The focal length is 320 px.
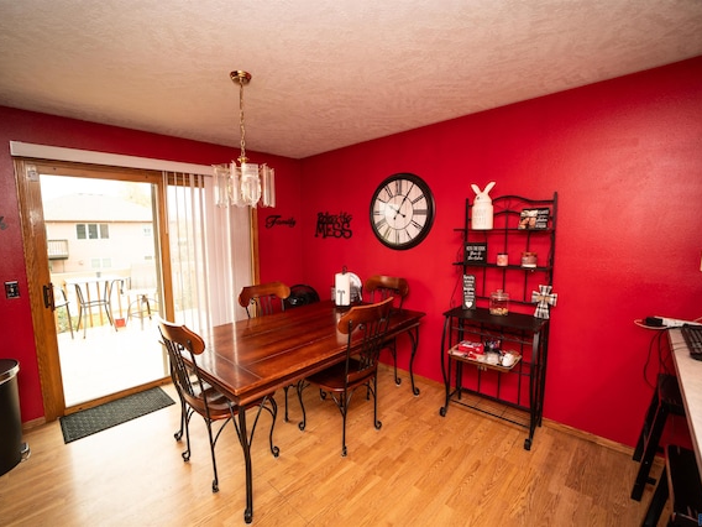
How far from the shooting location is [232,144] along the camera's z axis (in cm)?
326

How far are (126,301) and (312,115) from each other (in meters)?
4.55

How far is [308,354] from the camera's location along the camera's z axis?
1.93 metres

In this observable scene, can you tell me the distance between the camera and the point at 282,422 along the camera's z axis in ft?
8.18

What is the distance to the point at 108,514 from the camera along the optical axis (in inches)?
65.3

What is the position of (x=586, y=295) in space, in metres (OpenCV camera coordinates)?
(1.59, 0.22, 2.24)

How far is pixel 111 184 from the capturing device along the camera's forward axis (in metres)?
3.49

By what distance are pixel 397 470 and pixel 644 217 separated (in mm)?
2160

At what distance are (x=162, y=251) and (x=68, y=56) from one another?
169 cm

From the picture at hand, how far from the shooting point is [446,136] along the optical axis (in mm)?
2765

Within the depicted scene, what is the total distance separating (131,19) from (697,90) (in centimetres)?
286

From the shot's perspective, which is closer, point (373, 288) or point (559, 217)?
point (559, 217)

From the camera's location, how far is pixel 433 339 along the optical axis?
9.94 ft

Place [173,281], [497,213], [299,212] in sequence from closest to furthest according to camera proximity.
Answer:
[497,213] < [173,281] < [299,212]

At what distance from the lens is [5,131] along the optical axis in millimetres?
2148

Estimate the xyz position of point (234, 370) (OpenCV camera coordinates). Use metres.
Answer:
(-0.64, 0.58, 1.72)

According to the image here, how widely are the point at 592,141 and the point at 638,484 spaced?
200 cm

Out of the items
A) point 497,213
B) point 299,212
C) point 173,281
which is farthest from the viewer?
point 299,212

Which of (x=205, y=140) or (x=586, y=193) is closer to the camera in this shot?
(x=586, y=193)

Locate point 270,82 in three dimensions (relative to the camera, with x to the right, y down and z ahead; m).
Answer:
(-0.50, -1.10, 1.94)

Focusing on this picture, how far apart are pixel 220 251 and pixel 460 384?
104 inches

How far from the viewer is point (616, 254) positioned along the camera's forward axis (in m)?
2.12

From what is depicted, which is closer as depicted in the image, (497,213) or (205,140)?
(497,213)
